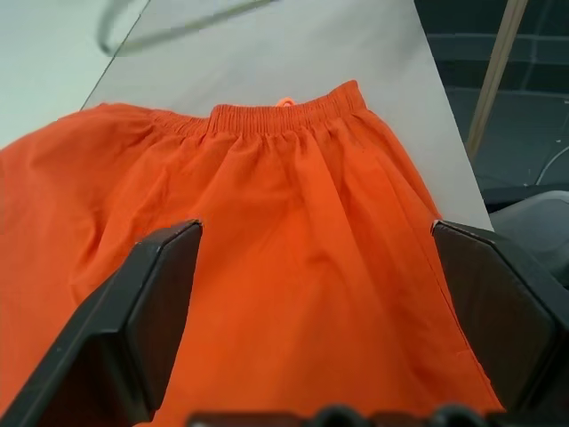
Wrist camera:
(1) i need the depth for pixel (520, 404)
Solution: Close to 6.7 cm.
(2) Give me the range from the camera to pixel (207, 200).
Solution: I'd estimate 22.4 cm.
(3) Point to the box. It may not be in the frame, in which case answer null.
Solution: null
(4) Find out if the gathered waistband is farther than 60 cm from the camera
(yes/no)
It may not be in the frame, in which case answer null.
Solution: No
